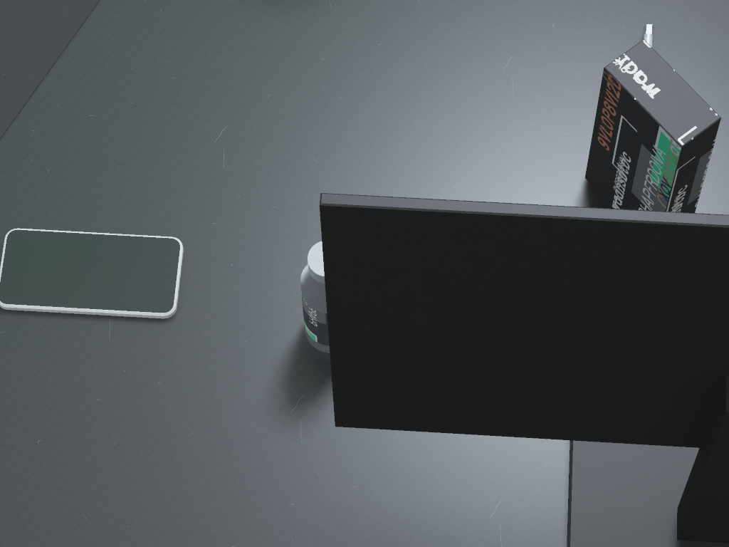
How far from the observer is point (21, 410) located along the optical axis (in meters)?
1.706

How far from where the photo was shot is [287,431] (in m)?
1.696

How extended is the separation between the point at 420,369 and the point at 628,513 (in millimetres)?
295

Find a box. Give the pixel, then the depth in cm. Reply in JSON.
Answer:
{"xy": [650, 135], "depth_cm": 162.6}

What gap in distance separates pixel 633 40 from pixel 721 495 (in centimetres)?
46.2

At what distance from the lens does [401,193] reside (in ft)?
5.846

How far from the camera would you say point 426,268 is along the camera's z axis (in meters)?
1.295

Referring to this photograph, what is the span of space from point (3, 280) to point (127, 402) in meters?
0.146

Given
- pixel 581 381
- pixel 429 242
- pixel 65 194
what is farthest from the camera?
pixel 65 194

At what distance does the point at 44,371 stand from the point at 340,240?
0.521 metres

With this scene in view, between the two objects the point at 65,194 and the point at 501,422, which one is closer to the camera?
the point at 501,422

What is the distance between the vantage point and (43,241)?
175.8 cm

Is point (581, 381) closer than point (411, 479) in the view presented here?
Yes

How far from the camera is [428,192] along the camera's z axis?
70.15 inches

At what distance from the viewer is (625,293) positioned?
51.49 inches

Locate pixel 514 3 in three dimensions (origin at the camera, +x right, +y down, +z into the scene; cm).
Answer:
(12.8, -23.0, 185.6)

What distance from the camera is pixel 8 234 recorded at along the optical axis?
1761 mm

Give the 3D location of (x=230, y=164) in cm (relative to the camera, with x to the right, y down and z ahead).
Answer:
(-11.1, -9.0, 179.5)
